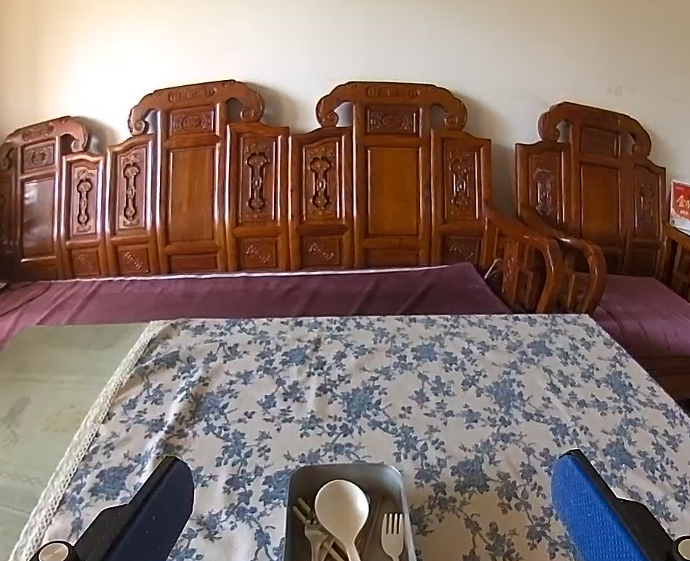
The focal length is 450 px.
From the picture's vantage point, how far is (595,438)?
1.799 feet

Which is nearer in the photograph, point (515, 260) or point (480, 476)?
point (480, 476)

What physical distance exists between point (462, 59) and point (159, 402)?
4.804ft

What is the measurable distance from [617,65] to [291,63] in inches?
50.20

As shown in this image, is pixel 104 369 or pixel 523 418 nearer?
pixel 523 418

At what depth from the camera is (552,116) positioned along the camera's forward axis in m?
1.467

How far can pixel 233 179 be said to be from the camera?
1.513 metres

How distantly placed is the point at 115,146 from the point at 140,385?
118.5cm

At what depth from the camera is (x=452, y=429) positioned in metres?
0.590

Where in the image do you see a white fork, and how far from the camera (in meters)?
(393, 529), 0.421 meters

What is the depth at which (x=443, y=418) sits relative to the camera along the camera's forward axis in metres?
0.616

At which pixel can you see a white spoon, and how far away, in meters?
[344,507], 0.420 meters

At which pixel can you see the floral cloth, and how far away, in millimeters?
[448,405], 642 millimeters

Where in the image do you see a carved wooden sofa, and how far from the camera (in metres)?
(244, 201), 1.522 metres

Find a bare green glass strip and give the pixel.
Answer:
(11, 420)

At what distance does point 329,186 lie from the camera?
1.518 m

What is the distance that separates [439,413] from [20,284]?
173.5 cm

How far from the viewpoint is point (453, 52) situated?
1.441 meters

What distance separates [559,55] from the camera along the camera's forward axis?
1.423 metres

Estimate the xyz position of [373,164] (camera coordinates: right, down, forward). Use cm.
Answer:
(9.4, -40.0, 150.7)

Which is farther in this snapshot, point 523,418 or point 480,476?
point 523,418

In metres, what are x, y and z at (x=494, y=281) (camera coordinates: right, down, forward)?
(0.480, -0.004, 1.391)
